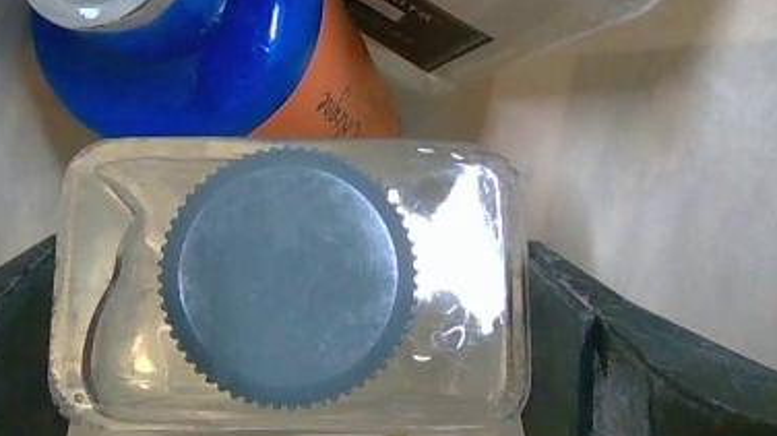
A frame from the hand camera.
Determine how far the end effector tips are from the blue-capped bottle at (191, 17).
The Euclidean distance from the gripper fingertips to the blue-capped bottle at (191, 17) is 47 mm.
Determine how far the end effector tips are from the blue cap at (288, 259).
The Euclidean distance from the gripper fingertips to the blue cap at (288, 259) is 53 mm.
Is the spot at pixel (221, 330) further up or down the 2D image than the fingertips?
The spot at pixel (221, 330) is further down in the 2D image.
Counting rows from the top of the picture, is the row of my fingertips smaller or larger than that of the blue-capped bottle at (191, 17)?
The row number is larger for the fingertips.
